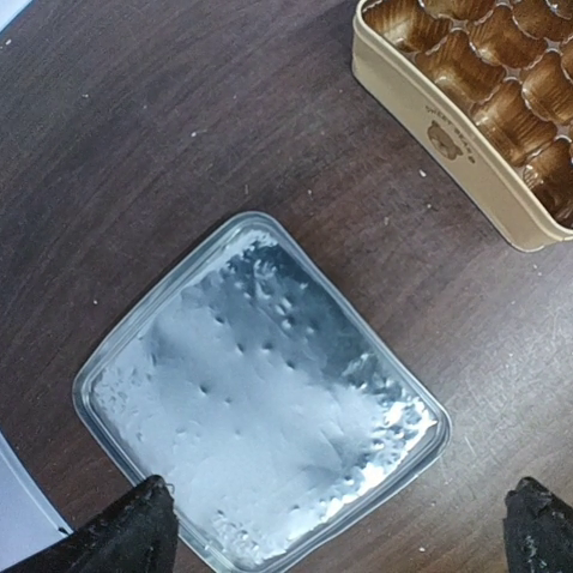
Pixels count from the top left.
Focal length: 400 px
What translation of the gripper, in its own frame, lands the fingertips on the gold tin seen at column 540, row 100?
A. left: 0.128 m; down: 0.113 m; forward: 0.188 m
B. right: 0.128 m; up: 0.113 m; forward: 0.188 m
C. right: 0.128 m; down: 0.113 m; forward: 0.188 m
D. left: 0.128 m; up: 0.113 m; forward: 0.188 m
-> B. right: 0.128 m; up: 0.113 m; forward: 0.188 m
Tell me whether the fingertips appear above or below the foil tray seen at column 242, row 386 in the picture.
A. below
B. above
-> A. below
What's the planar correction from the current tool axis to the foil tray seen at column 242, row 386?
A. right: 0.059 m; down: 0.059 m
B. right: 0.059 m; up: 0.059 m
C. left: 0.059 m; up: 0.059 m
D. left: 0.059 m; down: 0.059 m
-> D. left: 0.059 m; down: 0.059 m
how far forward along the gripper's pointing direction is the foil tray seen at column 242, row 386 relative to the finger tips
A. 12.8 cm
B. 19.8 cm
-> A. 12.8 cm
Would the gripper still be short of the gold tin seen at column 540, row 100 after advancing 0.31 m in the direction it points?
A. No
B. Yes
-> A. No
